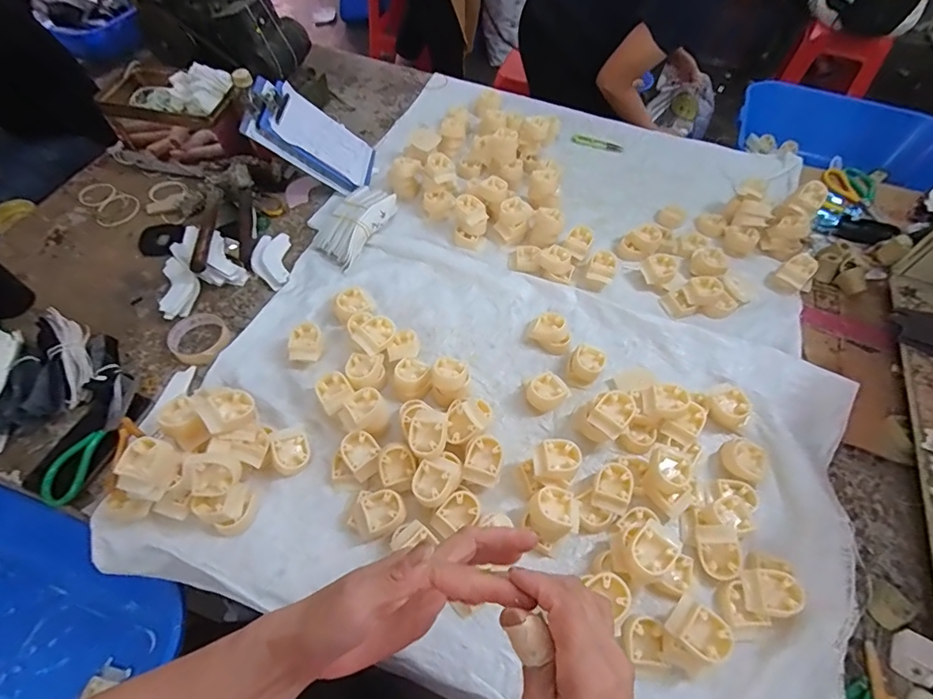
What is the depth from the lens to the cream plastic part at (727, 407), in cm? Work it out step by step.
Edges: (727, 383), (727, 430)
Physical size across the line of sight ~ 6.9 cm
Apparent size = 430 - 383 = 47 px
Focal length ~ 460 px
Distance = focal length * physical size / apparent size = 460 * 6.9 / 47 = 67.5 cm
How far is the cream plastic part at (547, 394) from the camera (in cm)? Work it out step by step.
Edges: (531, 406), (560, 377)
Physical size across the line of sight ~ 6.1 cm
Apparent size = sqrt((560 - 531)**2 + (406 - 377)**2) = 41 px
Distance = focal length * physical size / apparent size = 460 * 6.1 / 41 = 68.4 cm
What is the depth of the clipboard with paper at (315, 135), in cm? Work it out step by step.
Edges: (248, 97), (372, 172)
Physical size across the line of sight ~ 28.2 cm
Apparent size = sqrt((372 - 248)**2 + (172 - 97)**2) = 145 px
Distance = focal length * physical size / apparent size = 460 * 28.2 / 145 = 89.5 cm
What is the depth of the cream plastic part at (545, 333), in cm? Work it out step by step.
Edges: (525, 335), (570, 335)
Physical size across the line of sight ~ 7.3 cm
Apparent size = 570 - 525 = 45 px
Distance = focal length * physical size / apparent size = 460 * 7.3 / 45 = 74.6 cm
